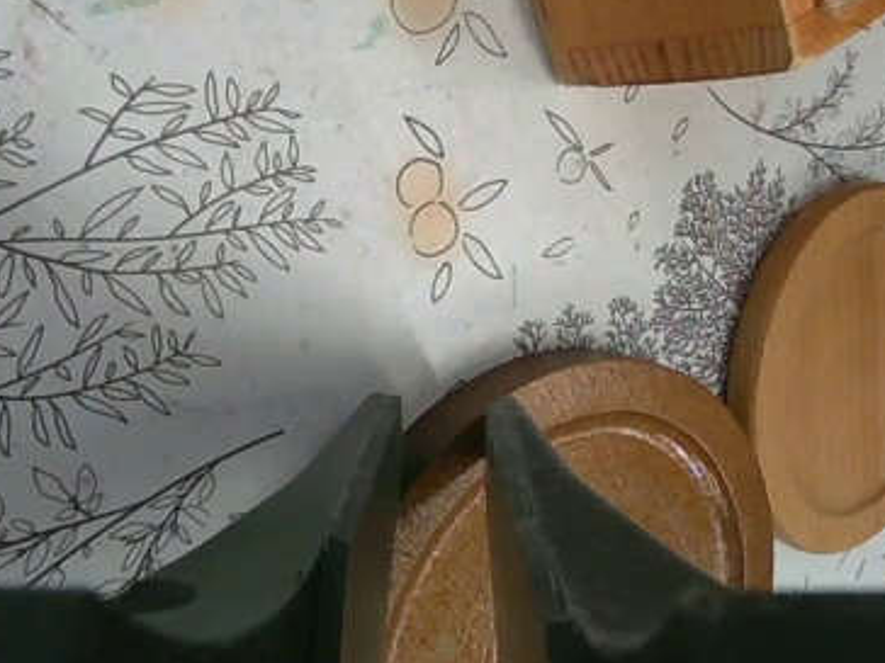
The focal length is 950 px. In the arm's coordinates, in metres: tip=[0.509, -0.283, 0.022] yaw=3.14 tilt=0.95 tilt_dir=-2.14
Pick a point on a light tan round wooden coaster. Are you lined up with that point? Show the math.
Light tan round wooden coaster: pixel (847, 358)
Spot straight below the gripper: (437, 410)
Offset right in the image ≈ 0.117 m
Offset up in the image ≈ -0.006 m (as if seen from straight overhead; perspective puts the point's pixel above the landing spot)
Image right, in the arm's axes = (cos(yaw), sin(yaw)) = (cos(3.14), sin(3.14)) = (-1.000, 0.002)
Image up, in the arm's axes = (-sin(yaw), cos(yaw)) = (-0.002, -1.000)
Move = offset right × image right + offset up × image up = 0.117 × (-1.000, 0.002) + (-0.006) × (-0.002, -1.000) = (-0.117, 0.006) m
Goal = tip + move = (0.509, -0.283) + (-0.117, 0.006) = (0.392, -0.277) m
Distance to move = √((-0.117)² + 0.006²) = 0.117 m
Lined up (within 0.02 m)? 0.117 ≥ 0.02, so no
